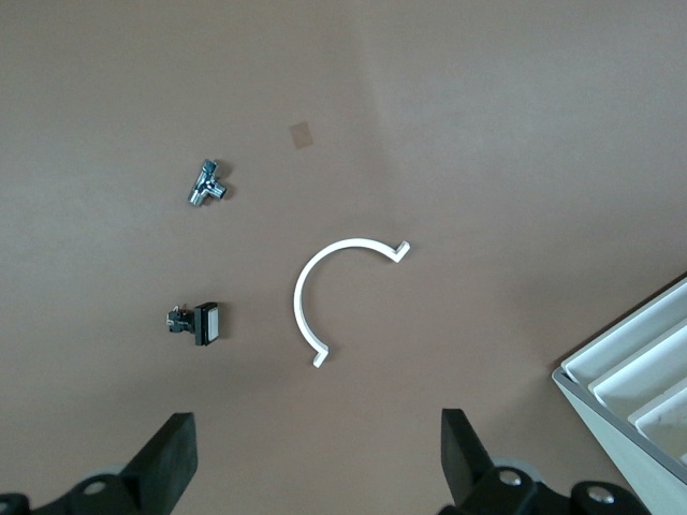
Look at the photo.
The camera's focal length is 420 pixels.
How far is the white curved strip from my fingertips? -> Approx. 37.3 centimetres.
